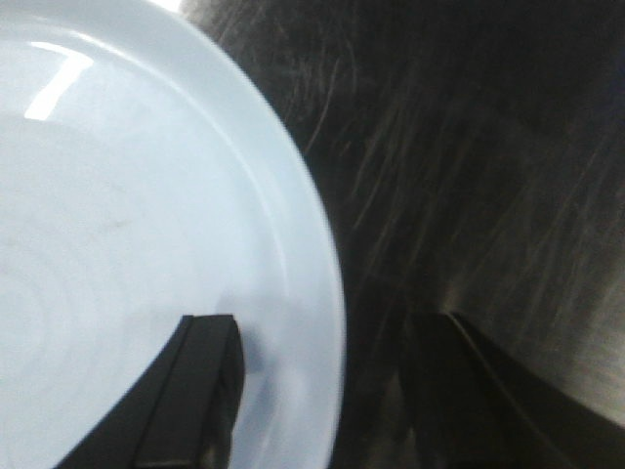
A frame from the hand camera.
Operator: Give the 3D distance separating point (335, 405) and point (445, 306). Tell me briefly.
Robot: The distance of point (335, 405) from point (445, 306) is about 1.9in.
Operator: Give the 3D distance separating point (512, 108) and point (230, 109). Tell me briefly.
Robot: The distance of point (512, 108) from point (230, 109) is about 3.4in.
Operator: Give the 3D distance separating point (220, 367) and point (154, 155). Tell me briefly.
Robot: The distance of point (220, 367) from point (154, 155) is about 3.0in.
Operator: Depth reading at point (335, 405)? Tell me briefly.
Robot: Looking through the camera, point (335, 405) is about 4.6in away.
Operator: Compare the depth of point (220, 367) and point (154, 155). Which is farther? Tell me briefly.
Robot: Of point (220, 367) and point (154, 155), the one with the larger depth is point (154, 155).
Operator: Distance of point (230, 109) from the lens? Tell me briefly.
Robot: Point (230, 109) is at a depth of 5.4in.
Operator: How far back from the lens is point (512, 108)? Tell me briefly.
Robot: Along the camera's viewing axis, point (512, 108) is 6.0in out.
